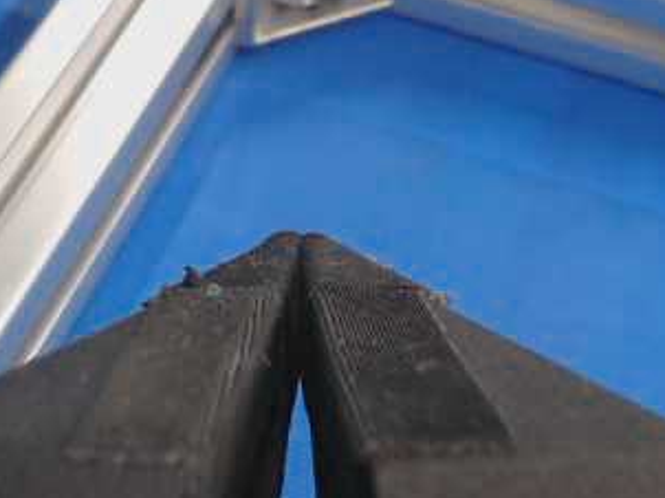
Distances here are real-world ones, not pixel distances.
Pixel (644,1) lies at a distance from pixel (307,80) of about 7 cm.
Pixel (357,80) is at a depth of 31 cm.
Measured in 3D, the distance from pixel (91,80) to pixel (639,399) is 12 cm.
The direct distance between pixel (20,455) and pixel (357,80) works out to 23 cm.
